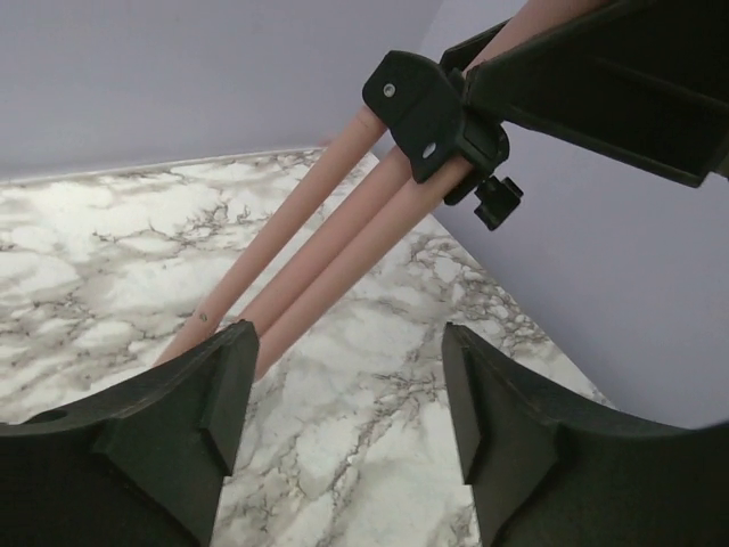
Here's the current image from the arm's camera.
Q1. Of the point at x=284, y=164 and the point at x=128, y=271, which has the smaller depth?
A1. the point at x=128, y=271

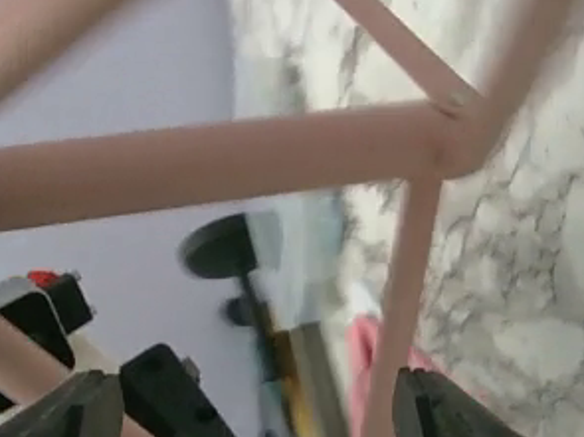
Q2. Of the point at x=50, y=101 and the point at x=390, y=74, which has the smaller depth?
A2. the point at x=390, y=74

